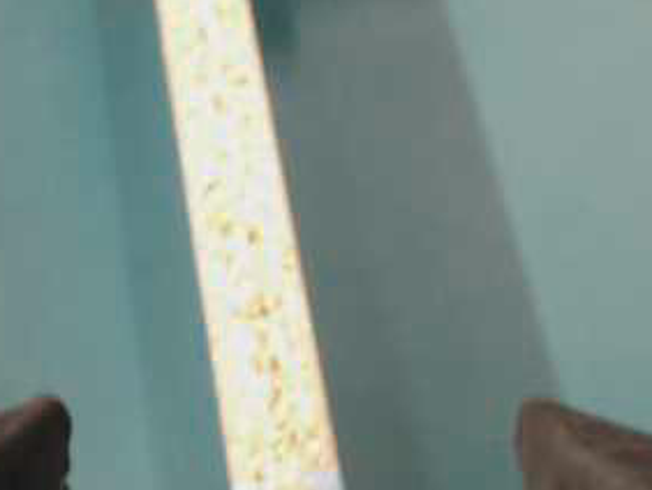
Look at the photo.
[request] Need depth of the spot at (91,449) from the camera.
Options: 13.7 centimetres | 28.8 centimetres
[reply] 28.8 centimetres
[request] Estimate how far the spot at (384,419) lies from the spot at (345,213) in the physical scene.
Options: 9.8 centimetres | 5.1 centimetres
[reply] 5.1 centimetres
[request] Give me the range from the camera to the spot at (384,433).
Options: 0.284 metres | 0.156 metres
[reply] 0.284 metres
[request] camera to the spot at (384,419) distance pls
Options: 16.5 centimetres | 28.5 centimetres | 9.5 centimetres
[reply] 28.5 centimetres
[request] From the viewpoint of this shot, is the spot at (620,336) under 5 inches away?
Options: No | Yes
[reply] No
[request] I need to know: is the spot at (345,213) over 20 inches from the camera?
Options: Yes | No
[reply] No
